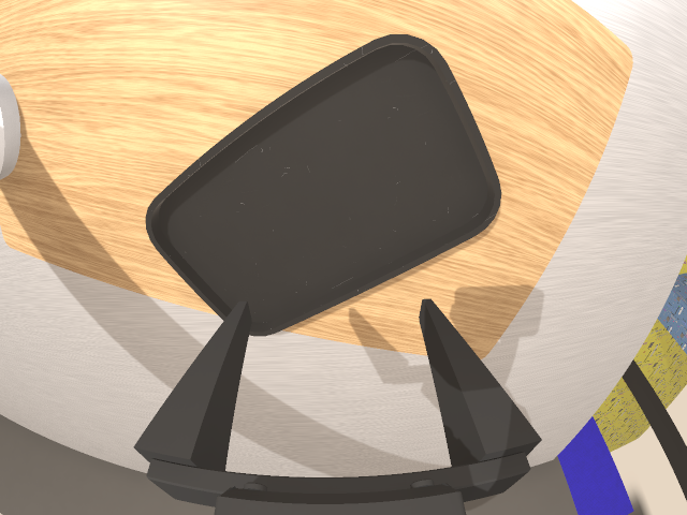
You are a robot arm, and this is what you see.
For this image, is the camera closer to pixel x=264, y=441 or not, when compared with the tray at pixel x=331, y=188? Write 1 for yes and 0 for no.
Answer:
0
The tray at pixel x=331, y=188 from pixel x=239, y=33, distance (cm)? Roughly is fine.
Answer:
10cm
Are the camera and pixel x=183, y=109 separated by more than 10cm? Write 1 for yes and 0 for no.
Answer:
1
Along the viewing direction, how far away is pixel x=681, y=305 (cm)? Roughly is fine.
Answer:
114cm
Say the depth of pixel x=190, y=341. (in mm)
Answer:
236mm
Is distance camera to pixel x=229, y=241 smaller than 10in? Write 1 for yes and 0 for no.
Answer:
1
